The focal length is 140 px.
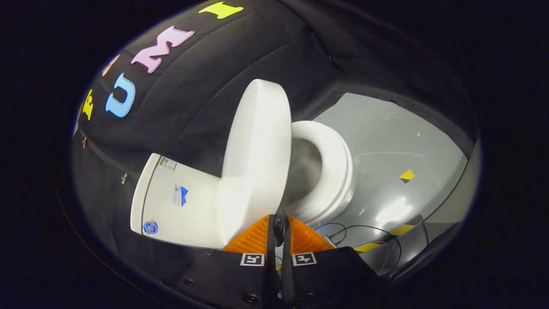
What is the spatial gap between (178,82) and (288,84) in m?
0.64

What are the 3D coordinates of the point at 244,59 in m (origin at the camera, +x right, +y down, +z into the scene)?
(-0.175, -0.600, 0.531)

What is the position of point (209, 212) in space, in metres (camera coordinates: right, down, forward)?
(-0.220, 0.194, 0.389)

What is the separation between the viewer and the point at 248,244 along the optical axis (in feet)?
0.28

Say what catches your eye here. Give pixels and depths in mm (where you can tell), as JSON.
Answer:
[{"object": "square black-and-white marker tag", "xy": [251, 259], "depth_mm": 61}, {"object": "rounded white seat ring", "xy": [332, 171]}, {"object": "white ceramic cistern", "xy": [180, 201], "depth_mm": 346}]

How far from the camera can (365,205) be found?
509mm

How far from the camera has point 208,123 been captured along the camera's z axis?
752 mm

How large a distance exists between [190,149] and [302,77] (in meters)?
0.91

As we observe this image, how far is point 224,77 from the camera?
576 mm

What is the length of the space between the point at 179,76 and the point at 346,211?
1142 millimetres

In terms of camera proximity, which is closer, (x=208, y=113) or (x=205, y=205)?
(x=205, y=205)

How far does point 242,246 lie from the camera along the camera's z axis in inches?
3.17

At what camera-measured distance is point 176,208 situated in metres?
0.32

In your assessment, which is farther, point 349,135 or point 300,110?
point 300,110

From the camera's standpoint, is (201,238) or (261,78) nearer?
(201,238)

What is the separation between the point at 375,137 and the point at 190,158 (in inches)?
46.92

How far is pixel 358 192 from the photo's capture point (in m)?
0.56

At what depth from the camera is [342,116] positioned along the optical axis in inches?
31.10
